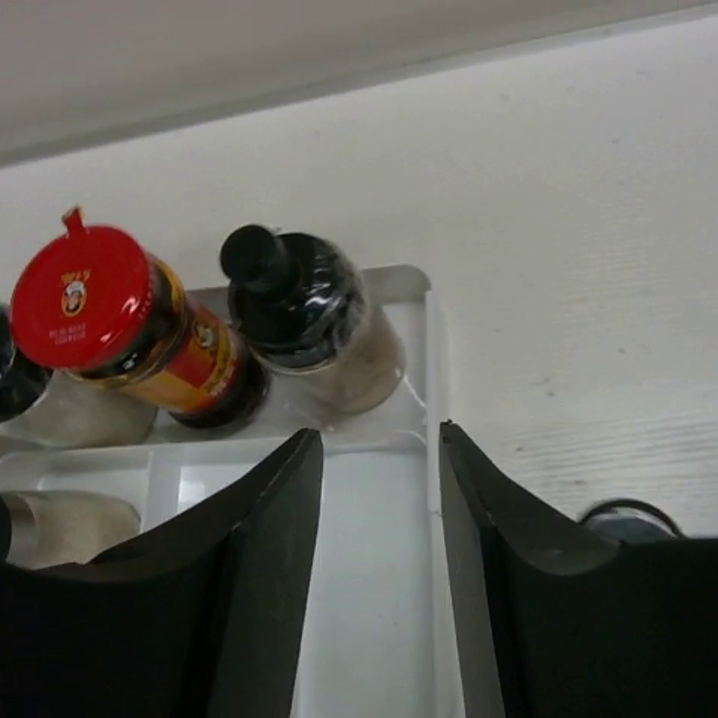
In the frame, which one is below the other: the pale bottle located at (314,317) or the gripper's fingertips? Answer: the gripper's fingertips
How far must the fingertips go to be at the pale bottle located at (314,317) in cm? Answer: 11.0
